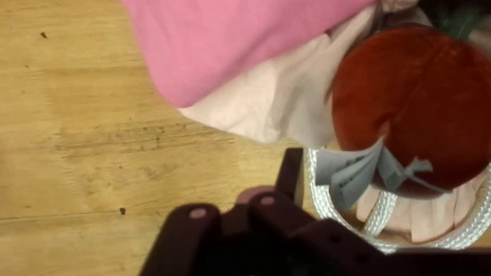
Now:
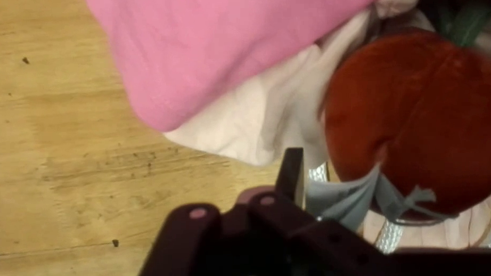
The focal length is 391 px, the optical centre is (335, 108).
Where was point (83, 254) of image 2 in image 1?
[92, 221]
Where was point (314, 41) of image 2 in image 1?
[325, 30]
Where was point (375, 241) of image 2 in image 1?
[367, 219]
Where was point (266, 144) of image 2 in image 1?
[273, 123]
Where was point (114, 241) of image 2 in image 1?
[121, 209]
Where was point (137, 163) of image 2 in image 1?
[146, 137]
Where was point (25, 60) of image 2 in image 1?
[43, 34]
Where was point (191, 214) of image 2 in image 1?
on the gripper
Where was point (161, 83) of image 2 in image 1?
[181, 63]
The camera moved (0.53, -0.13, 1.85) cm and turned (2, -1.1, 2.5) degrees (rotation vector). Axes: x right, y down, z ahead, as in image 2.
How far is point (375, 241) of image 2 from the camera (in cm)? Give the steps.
Same point in image 1: (367, 219)
Lens distortion: small
Corrected for the turn = (367, 219) rotated by (-2, 1.1, -2.5) degrees = (380, 232)
Parallax in y = 232 - 241 = -9 px, too small to triangulate
Depth ≈ 28.7 cm
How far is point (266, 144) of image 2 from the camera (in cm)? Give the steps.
Same point in image 1: (273, 123)
Lens distortion: small
Corrected for the turn = (273, 123) rotated by (-2, 1.1, -2.5) degrees = (282, 139)
Parallax in x = 282 - 266 = 16 px
Pixels from centre = 282 - 335 = -53 px
Depth = (focal length * move right - pixels from centre * move ahead) / parallax = (391 * 0.53 - (-53) * 1.85) / 16 = (207.23 - (-98.05)) / 16 = 305.28 / 16 = 19.1 cm
